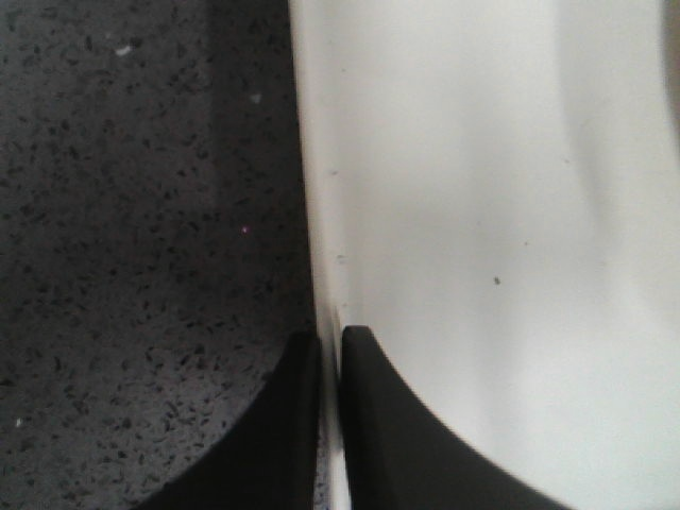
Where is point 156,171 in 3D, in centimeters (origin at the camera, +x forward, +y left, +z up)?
(13.8, 4.6, 1.6)

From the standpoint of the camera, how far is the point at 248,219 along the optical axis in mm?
141

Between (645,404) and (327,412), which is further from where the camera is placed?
(645,404)

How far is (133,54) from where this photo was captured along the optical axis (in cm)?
13.8

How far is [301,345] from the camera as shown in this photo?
0.341 ft

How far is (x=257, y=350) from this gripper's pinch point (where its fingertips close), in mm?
28

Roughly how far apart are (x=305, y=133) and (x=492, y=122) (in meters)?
0.051

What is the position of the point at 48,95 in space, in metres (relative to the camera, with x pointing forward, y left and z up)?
(0.135, 0.073, 0.035)

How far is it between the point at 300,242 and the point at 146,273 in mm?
41

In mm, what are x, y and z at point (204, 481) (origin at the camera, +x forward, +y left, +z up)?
(63, 15, -30)

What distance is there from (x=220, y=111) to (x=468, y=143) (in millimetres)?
68

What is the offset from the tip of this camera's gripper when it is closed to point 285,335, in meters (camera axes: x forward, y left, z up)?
(0.021, 0.013, 0.002)

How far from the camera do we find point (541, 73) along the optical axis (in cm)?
14.5

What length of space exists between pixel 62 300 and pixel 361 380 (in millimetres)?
86

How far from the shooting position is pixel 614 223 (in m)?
0.149

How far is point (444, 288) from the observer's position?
142 millimetres

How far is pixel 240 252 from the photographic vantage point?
14.0 centimetres

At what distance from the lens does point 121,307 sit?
136mm

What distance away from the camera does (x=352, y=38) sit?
0.138 metres

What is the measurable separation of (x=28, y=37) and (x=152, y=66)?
31 millimetres

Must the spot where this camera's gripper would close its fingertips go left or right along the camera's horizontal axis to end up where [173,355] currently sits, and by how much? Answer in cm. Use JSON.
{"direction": "left", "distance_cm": 4.2}

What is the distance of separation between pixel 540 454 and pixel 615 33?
0.387 ft

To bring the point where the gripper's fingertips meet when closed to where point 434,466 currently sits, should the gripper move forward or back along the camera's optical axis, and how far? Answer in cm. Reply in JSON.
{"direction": "back", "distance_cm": 5.3}
